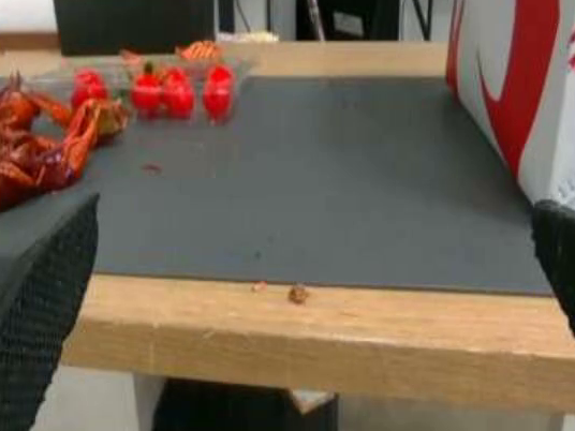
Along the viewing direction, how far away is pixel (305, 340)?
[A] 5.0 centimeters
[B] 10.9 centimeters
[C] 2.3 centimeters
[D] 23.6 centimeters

[D] 23.6 centimeters

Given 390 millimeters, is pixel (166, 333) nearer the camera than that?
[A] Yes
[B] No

[A] Yes

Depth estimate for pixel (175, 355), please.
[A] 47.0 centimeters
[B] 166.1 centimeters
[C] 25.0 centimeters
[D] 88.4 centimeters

[C] 25.0 centimeters

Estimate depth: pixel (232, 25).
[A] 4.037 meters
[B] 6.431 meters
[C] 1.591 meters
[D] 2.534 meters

[C] 1.591 meters

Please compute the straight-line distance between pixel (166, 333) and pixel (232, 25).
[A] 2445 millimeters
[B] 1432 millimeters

[B] 1432 millimeters

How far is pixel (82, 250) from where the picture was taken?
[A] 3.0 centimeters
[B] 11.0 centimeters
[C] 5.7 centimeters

[B] 11.0 centimeters

